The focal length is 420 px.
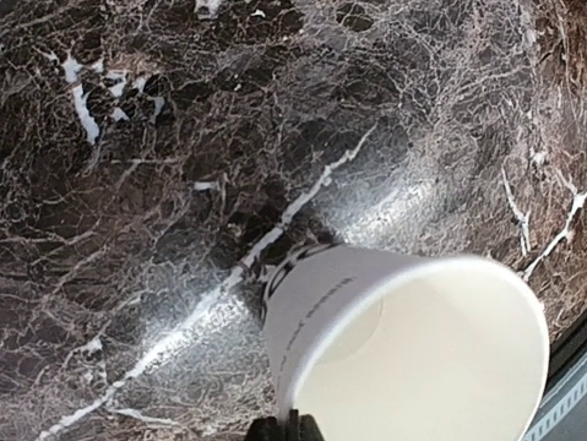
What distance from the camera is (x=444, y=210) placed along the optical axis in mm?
229

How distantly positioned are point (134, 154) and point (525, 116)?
230mm

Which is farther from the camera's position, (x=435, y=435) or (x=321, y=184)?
(x=321, y=184)

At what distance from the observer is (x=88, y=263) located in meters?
0.17

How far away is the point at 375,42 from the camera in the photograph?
0.19m

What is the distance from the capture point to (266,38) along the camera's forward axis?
0.576 feet

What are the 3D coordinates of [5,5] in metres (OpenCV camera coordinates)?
(-0.122, -0.092, 0.134)

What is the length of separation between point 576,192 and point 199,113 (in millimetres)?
277

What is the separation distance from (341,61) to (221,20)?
6.0 centimetres

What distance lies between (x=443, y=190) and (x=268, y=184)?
0.331ft

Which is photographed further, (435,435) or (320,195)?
(320,195)

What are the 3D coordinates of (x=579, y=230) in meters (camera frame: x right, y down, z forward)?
(0.228, 0.010, 0.283)

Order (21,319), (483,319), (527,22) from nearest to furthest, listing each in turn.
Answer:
(483,319) → (21,319) → (527,22)

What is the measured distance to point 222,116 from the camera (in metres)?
0.18

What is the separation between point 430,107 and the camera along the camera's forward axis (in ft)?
0.69

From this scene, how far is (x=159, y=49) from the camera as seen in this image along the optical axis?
162 millimetres

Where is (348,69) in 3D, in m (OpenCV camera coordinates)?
(0.027, -0.072, 0.191)

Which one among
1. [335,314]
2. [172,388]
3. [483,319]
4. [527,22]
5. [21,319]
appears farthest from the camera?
[527,22]

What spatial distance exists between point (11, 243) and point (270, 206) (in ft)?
0.40

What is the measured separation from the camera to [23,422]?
6.96 inches

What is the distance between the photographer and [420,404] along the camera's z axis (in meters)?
0.15

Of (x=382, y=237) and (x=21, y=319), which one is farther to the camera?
(x=382, y=237)

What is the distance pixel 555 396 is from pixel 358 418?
0.997 ft
